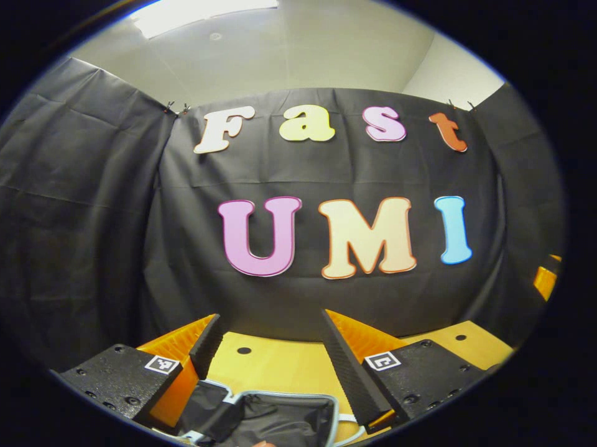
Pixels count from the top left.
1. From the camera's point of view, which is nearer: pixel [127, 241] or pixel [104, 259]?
pixel [104, 259]
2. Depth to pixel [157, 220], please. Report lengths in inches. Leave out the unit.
28.4
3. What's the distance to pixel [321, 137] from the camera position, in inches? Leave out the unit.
28.5
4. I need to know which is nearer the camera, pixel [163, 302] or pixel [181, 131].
pixel [163, 302]
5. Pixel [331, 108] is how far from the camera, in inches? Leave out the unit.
28.9
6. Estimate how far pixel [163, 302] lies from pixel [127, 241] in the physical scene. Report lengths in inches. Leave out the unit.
13.4
